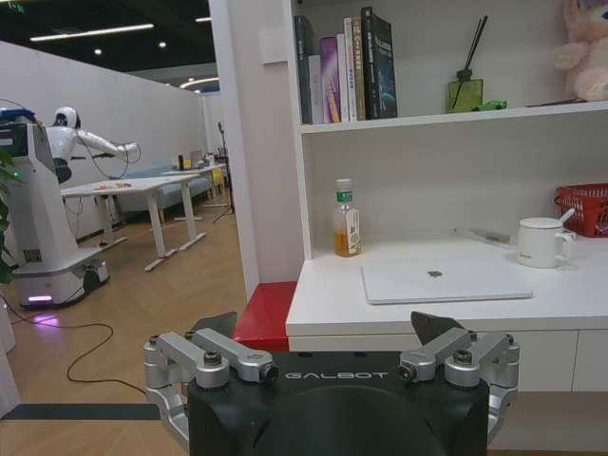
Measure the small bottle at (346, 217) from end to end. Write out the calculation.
Actual size ~ 19.8 cm
Endpoints: (344, 178), (348, 256)
Apparent size = sqrt((348 - 344)**2 + (256 - 178)**2) = 78 px
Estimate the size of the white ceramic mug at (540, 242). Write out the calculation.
Actual size ~ 10.7 cm
Endpoints: (517, 241), (573, 245)
Apparent size = sqrt((573 - 517)**2 + (245 - 241)**2) = 56 px
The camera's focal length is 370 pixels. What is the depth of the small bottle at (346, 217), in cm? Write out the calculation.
Depth = focal length * actual size / apparent size = 370 * 19.8 / 78 = 93.9 cm
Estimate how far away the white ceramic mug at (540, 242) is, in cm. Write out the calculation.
Depth = focal length * actual size / apparent size = 370 * 10.7 / 56 = 70.7 cm
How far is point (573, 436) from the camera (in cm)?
110.5
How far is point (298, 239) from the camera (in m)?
1.201
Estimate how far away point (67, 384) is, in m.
1.760
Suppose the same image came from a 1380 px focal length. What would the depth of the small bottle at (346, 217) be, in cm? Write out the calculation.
Depth = focal length * actual size / apparent size = 1380 * 19.8 / 78 = 350.3 cm
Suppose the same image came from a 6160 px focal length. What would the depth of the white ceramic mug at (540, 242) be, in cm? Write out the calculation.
Depth = focal length * actual size / apparent size = 6160 * 10.7 / 56 = 1177.0 cm
